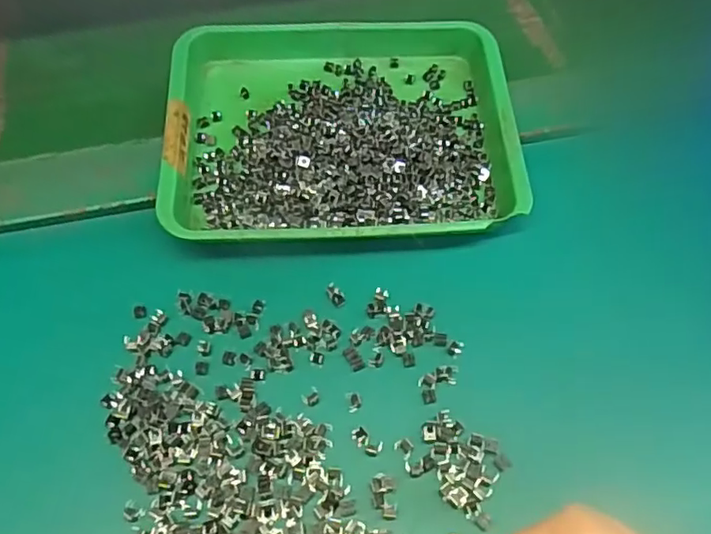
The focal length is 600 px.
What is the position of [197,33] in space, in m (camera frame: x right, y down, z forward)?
(-0.105, -0.156, 0.403)

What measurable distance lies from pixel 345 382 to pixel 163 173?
0.532 ft

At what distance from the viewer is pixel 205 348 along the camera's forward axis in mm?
319

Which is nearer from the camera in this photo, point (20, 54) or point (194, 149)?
point (194, 149)

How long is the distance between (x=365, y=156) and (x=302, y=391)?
150mm

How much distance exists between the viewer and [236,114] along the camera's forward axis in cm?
39.9

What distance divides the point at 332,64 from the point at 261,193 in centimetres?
12.1

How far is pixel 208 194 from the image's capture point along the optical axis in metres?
0.367

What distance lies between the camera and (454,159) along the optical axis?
37.9 cm

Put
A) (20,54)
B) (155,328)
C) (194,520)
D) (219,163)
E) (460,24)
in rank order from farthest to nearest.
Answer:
(20,54), (460,24), (219,163), (155,328), (194,520)

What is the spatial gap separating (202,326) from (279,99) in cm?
16.6

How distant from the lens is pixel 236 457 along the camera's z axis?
0.934 feet

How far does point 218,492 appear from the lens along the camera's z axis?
0.903 ft

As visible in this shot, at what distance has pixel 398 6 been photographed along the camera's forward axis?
51.8cm

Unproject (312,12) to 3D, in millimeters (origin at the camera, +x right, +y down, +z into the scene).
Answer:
(-37, -219, 516)

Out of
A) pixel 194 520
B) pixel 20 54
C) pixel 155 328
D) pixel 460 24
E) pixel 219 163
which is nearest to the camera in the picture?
pixel 194 520

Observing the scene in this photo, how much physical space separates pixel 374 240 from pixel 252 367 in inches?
3.83

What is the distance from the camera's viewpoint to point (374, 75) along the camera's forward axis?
0.414 metres

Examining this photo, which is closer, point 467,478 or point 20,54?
point 467,478

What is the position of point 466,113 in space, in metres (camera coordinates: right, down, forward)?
(0.074, -0.103, 0.402)

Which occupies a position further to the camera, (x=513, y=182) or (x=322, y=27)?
(x=322, y=27)

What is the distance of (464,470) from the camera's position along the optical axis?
0.919ft

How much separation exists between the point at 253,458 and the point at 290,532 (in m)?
0.038
